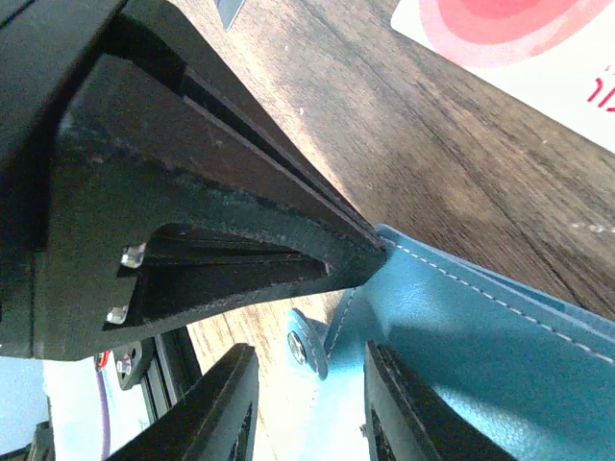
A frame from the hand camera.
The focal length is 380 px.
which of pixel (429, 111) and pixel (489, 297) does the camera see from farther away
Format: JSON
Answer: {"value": "pixel (429, 111)"}
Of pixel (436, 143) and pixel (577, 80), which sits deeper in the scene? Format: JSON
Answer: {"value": "pixel (436, 143)"}
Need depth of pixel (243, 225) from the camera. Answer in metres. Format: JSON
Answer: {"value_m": 0.068}
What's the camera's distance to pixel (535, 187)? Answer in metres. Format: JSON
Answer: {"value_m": 0.087}
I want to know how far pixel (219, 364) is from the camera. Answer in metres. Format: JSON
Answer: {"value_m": 0.079}
